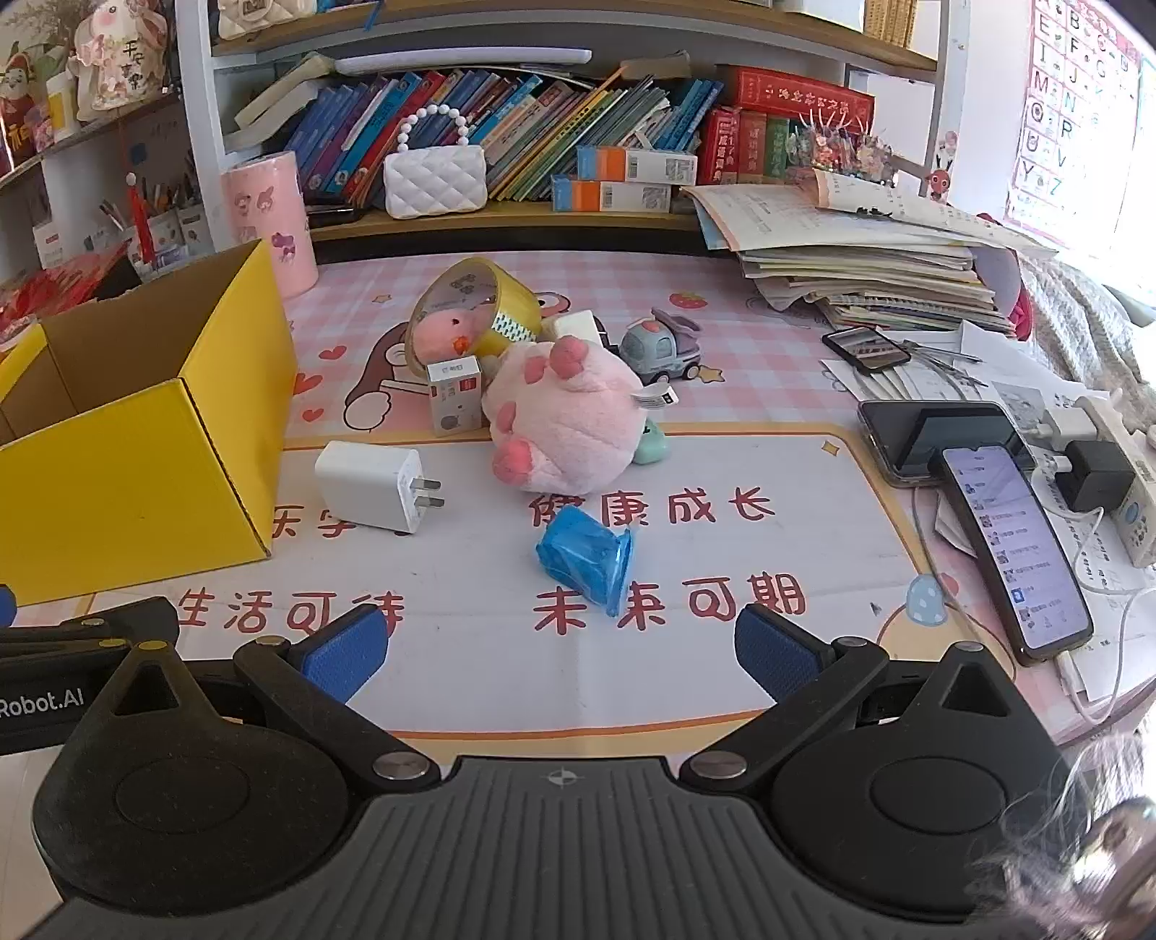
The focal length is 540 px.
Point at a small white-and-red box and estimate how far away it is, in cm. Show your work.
Position in the image: (454, 398)
Endpoints: (430, 396), (481, 391)
Size in pixels = sqrt((481 - 430)^2 + (396 - 391)^2) = 51 px
Actual size ≈ 3.1 cm
Depth = focal length * actual size / size in pixels = 540 * 3.1 / 51 = 32.8 cm
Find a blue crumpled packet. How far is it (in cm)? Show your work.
Position in the image: (587, 557)
Endpoints: (547, 527), (631, 579)
Size in pixels = sqrt((631 - 547)^2 + (579 - 527)^2) = 99 px
Actual size ≈ 4.6 cm
Depth = focal length * actual size / size in pixels = 540 * 4.6 / 99 = 25.1 cm
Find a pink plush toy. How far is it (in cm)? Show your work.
Position in the image: (564, 427)
Endpoints: (520, 489), (596, 337)
Size in pixels = sqrt((596 - 520)^2 + (489 - 337)^2) = 170 px
Actual size ≈ 8.6 cm
Depth = focal length * actual size / size in pixels = 540 * 8.6 / 170 = 27.3 cm
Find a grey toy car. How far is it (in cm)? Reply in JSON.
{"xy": [665, 351], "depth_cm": 36.8}
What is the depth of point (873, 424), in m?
0.330
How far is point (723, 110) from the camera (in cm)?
57.4
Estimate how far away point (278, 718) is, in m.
0.066
